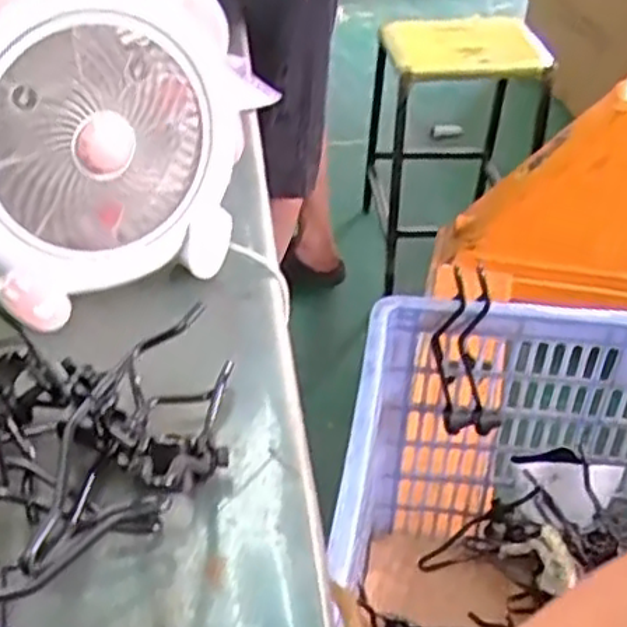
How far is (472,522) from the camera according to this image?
43.44 inches

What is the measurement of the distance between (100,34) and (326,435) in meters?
1.159

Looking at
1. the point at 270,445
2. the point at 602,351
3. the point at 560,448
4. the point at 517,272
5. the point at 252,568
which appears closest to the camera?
the point at 252,568

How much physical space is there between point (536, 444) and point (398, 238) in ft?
2.899

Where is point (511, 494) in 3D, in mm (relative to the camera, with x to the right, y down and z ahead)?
(252, 231, 1069)

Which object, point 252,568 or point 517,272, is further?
point 517,272

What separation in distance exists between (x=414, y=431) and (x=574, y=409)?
0.623 ft

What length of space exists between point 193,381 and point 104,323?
10.4cm

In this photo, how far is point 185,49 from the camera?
24.53 inches

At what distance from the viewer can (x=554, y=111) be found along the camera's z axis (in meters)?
2.730

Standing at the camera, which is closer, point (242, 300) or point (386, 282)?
point (242, 300)

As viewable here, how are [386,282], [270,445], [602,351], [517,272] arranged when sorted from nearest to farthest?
[270,445] → [602,351] → [517,272] → [386,282]

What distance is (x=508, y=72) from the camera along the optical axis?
1.634 m

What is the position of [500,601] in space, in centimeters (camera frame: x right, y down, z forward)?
(23.5, 36.2, 105.3)

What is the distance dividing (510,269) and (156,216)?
108.5 cm

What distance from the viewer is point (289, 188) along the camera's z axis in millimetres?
1538

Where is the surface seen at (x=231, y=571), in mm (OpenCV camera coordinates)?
(-49, 156, 496)

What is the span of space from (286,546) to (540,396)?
550 mm

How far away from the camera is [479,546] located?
109.3 cm

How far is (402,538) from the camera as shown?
1147 mm

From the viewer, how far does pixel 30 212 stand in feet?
2.047

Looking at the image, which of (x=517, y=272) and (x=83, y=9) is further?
(x=517, y=272)

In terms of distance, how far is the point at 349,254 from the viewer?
1.970m
